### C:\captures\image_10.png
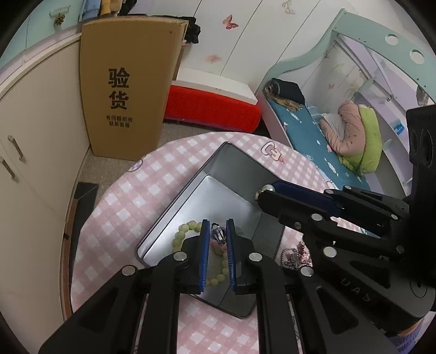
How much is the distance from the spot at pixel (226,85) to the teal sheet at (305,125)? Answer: 72.8 centimeters
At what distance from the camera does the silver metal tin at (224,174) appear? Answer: 21.6 centimeters
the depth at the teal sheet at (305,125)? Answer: 122.8 centimeters
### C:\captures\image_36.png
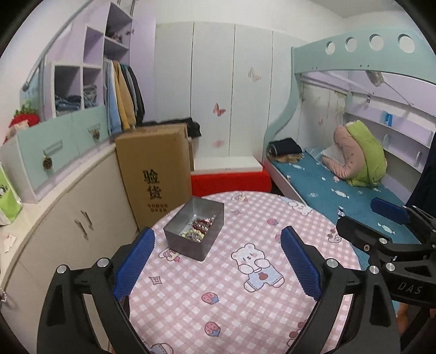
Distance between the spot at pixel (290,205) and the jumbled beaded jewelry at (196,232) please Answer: 32.1 centimeters
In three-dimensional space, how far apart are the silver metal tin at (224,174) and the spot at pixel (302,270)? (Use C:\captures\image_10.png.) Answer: 16.3 centimeters
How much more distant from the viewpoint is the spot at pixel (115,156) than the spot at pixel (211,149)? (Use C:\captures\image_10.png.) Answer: 66.5 centimeters
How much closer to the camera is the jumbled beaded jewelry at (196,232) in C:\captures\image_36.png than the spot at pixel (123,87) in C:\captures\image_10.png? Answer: 16.4 centimeters
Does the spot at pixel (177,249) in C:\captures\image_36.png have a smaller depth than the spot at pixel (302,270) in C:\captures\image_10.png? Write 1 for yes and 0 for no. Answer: 0
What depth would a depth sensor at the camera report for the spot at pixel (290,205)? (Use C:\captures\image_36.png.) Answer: 52.8 centimeters
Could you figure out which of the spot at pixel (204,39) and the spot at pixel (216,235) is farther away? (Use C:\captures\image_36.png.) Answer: The spot at pixel (204,39)
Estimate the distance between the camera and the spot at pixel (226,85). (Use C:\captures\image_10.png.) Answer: 115.0 centimeters
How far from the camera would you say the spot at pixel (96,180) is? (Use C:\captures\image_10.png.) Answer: 82.0 centimeters
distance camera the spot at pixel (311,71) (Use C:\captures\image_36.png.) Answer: 108.7 centimeters
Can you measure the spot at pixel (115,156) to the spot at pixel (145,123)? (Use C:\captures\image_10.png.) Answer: 34.7 centimeters
